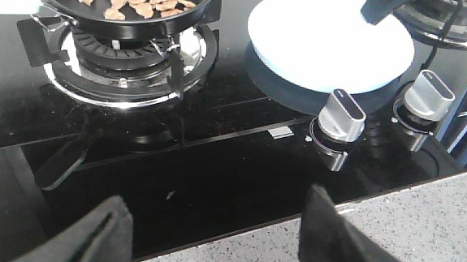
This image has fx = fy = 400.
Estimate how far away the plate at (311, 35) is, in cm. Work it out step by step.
True size ≈ 17.9 cm
Edges: (250, 36), (412, 45)
Size in pixels = √((412 - 250)² + (45 - 36)²) = 162 px
Depth = focal length · true size / size in pixels = 400 · 17.9 / 162 = 44.2 cm
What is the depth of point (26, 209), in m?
0.309
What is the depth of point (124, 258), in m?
0.107
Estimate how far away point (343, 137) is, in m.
0.359
